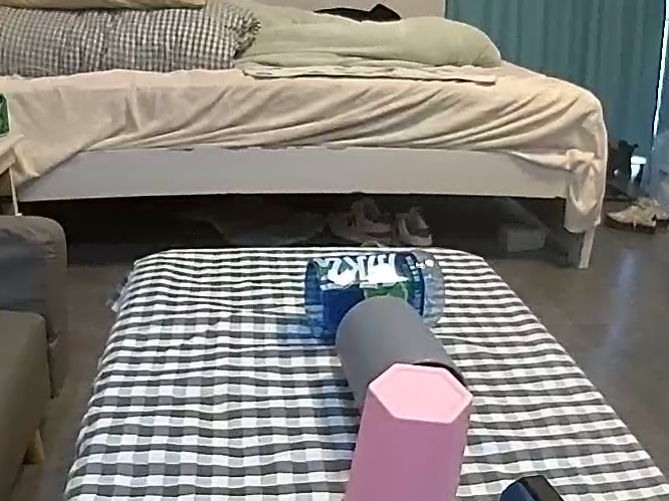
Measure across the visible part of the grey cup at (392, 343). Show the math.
Real size ≈ 6.8 cm
Edges: (339, 359), (432, 332)
Apparent size = √((432 - 339)² + (359 - 332)²) = 97 px
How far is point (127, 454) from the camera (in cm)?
38.8
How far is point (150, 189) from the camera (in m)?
1.734
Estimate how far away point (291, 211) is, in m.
2.112
